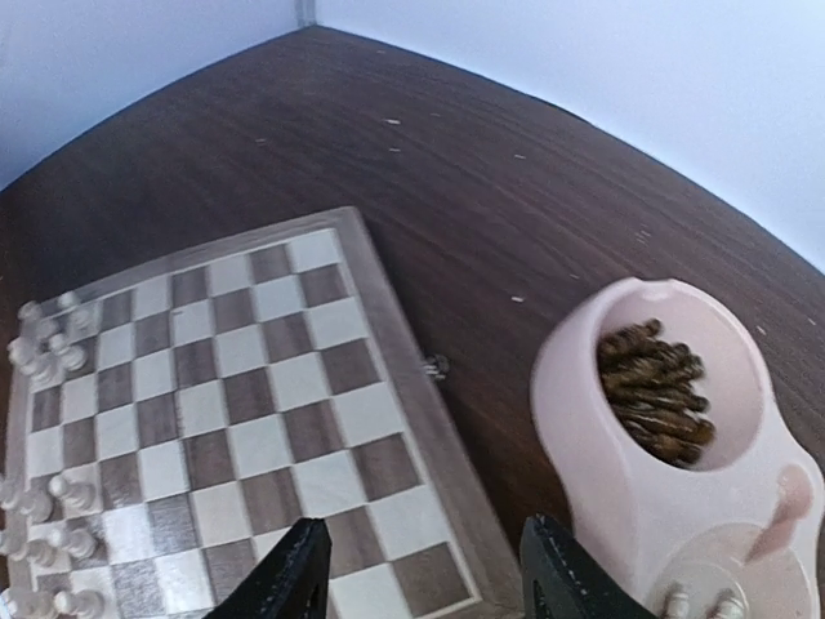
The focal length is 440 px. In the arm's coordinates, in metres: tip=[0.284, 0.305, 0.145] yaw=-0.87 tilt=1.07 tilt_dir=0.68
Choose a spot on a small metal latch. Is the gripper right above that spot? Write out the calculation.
Small metal latch: pixel (440, 366)
Where the gripper would land: (420, 568)
Gap right in the picture ≈ 0.014 m
Gap up in the picture ≈ 0.119 m
Picture right, in the arm's axes = (cos(yaw), sin(yaw)) = (cos(-0.87), sin(-0.87)) = (0.645, -0.764)
Picture up, in the arm's axes = (-sin(yaw), cos(yaw)) = (0.764, 0.645)
Move = gap right · picture right + gap up · picture up = 0.014 · (0.645, -0.764) + 0.119 · (0.764, 0.645) = (0.100, 0.066) m
New position = tip + move = (0.284, 0.305) + (0.100, 0.066) = (0.384, 0.371) m
Length of the move = √(0.100² + 0.066²) = 0.120 m
Lined up (within 0.02 m)? 0.120 ≥ 0.02, so no
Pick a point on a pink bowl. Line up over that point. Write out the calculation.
Pink bowl: pixel (607, 490)
Where the gripper would land: (420, 568)
Gap right in the picture ≈ 0.094 m
Gap up in the picture ≈ 0.031 m
Picture right, in the arm's axes = (cos(yaw), sin(yaw)) = (cos(-0.87), sin(-0.87)) = (0.645, -0.764)
Picture up, in the arm's axes = (-sin(yaw), cos(yaw)) = (0.764, 0.645)
Move = gap right · picture right + gap up · picture up = 0.094 · (0.645, -0.764) + 0.031 · (0.764, 0.645) = (0.084, -0.052) m
New position = tip + move = (0.284, 0.305) + (0.084, -0.052) = (0.368, 0.253) m
Length of the move = √(0.084² + (-0.052)²) = 0.099 m
Already lined up (within 0.02 m)? 0.099 ≥ 0.02, so no
